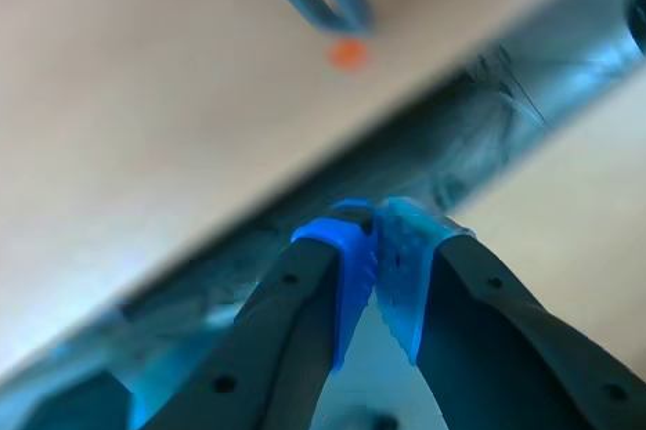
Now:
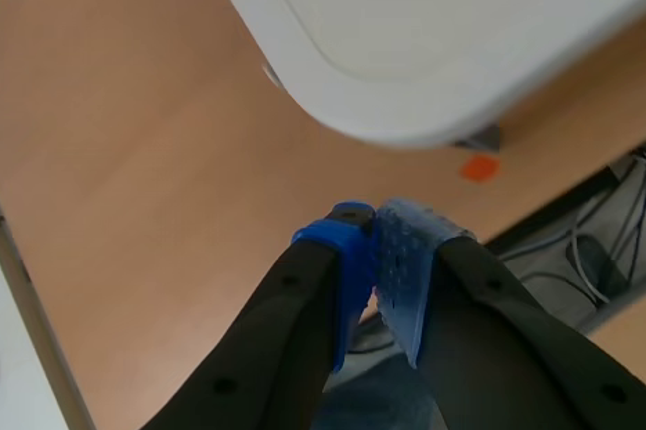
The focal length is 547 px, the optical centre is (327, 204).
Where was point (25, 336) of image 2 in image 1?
out of view
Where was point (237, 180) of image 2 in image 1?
[90, 77]
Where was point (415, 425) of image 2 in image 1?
hidden
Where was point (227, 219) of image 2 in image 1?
[78, 120]
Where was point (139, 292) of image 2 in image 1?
out of view
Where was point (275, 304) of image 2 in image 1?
on the gripper
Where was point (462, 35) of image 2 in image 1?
out of view
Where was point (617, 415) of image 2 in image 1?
on the gripper
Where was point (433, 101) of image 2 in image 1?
out of view
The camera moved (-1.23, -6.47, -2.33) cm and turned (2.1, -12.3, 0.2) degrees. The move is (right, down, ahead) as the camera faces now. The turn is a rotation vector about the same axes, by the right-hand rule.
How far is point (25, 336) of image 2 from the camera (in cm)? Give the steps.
Same point in image 1: out of view, so can't triangulate
Depth ≈ 60.3 cm
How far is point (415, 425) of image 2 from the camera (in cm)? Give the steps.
Same point in image 1: hidden, so can't triangulate
Depth ≈ 93.6 cm
